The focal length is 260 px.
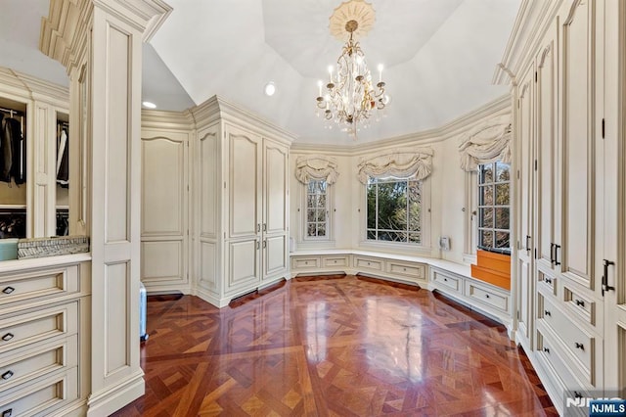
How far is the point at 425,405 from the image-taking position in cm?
172

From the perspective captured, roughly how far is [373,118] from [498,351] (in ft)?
13.0

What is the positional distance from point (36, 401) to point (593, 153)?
3.27 meters

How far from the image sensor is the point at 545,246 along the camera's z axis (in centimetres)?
185

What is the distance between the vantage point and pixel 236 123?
376 cm

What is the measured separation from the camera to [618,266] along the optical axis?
3.75 ft

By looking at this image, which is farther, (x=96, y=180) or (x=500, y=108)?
(x=500, y=108)

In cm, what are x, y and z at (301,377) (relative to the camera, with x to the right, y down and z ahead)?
(-9, 133, 202)

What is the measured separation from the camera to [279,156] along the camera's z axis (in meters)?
4.63

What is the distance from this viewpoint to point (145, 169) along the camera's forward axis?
3775 mm

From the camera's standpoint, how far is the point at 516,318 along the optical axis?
254 centimetres

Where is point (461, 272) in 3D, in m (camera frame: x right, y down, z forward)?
(2.09, 0.90, 3.60)

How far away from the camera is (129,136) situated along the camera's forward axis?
5.70ft

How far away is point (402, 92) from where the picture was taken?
4309 millimetres

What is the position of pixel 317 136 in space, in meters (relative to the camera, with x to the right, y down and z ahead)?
(0.09, -1.49, 5.29)

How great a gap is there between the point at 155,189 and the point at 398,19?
395cm

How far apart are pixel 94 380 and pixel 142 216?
2.67 meters

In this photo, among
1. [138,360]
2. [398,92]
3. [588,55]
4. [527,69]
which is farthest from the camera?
[398,92]

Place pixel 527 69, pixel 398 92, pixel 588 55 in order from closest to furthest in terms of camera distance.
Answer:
pixel 588 55 → pixel 527 69 → pixel 398 92

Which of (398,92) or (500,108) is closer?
(500,108)

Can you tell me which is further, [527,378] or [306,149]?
[306,149]

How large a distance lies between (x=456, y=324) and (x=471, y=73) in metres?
3.16

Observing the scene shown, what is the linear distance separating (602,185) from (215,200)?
3.67 metres
